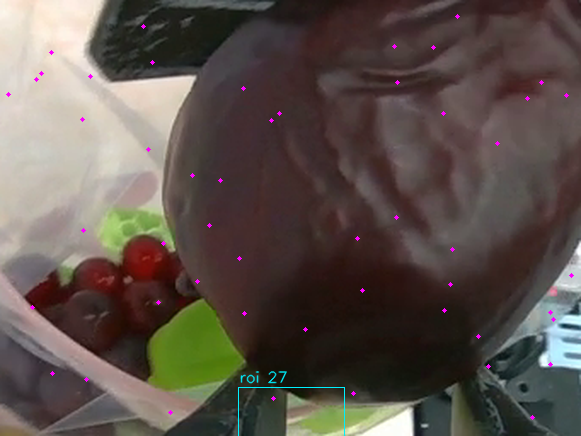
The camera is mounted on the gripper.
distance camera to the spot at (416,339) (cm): 10.5
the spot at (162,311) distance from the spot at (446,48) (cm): 18.2
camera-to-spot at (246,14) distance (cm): 19.6
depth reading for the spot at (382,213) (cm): 9.9
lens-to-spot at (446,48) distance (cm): 10.5
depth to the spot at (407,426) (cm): 43.3
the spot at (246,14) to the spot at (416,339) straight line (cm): 11.8
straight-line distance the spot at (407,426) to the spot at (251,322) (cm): 35.0
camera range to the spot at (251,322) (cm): 10.9
